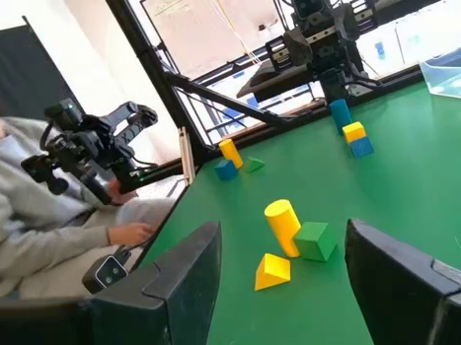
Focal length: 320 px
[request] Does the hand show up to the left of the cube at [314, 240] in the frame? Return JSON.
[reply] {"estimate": true}
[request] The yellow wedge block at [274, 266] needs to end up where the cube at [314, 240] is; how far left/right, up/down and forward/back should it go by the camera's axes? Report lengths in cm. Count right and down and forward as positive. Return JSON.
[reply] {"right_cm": 3.9, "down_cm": -3.1, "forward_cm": -1.3}
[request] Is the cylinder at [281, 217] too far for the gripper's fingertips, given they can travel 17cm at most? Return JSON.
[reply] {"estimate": true}
